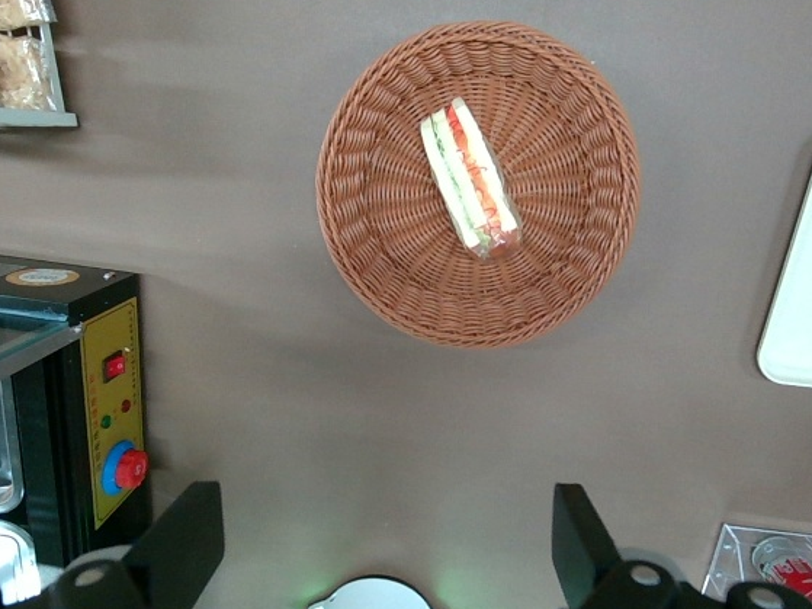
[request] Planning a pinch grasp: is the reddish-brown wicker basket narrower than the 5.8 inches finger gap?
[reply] Nope.
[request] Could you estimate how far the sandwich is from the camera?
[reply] It's about 17.8 inches away.
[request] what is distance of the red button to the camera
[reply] Close to 23.0 inches.
